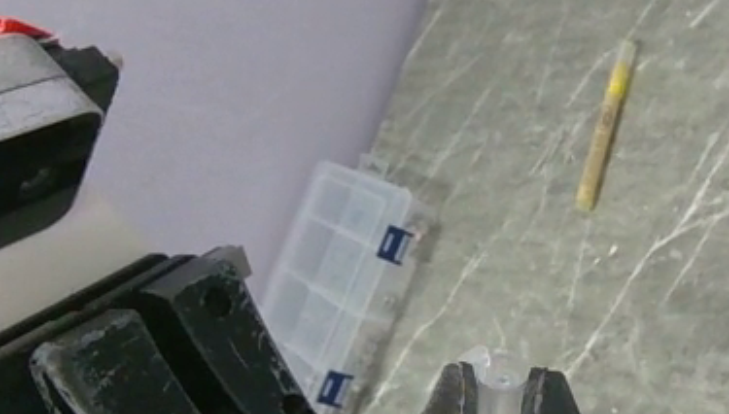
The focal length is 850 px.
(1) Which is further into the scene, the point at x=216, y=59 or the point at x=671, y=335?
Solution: The point at x=216, y=59.
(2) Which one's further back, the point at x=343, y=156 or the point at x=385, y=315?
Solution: The point at x=343, y=156.
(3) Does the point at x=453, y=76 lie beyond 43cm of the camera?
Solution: Yes.
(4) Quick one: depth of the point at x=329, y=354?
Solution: Roughly 65.5cm.
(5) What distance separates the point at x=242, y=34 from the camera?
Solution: Roughly 73.3cm.
